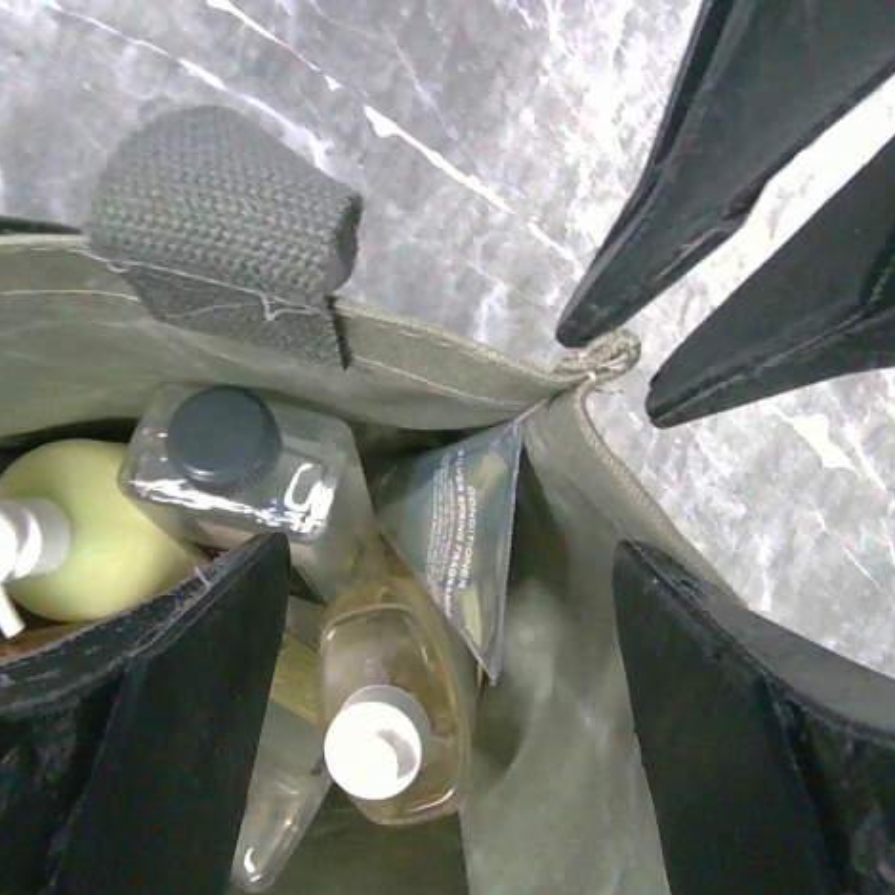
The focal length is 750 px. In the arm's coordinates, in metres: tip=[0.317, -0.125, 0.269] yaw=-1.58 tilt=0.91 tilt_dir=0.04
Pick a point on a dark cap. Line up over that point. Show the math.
Dark cap: pixel (222, 437)
Where the gripper would land: (497, 515)
Gap right in the picture: about -0.083 m
Gap up in the picture: about 0.030 m
Picture right, in the arm's axes = (cos(yaw), sin(yaw)) = (cos(-1.58), sin(-1.58)) = (-0.009, -1.000)
Picture up, in the arm's axes = (-sin(yaw), cos(yaw)) = (1.000, -0.009)
Move = gap right * picture right + gap up * picture up = -0.083 * (-0.009, -1.000) + 0.030 * (1.000, -0.009) = (0.031, 0.083) m
Target = tip + move = (0.317, -0.125) + (0.031, 0.083) = (0.348, -0.042) m
Length of the move = sqrt(0.031^2 + 0.083^2) = 0.089 m
Already lined up (within 0.02 m)? 0.089 >= 0.02, so no
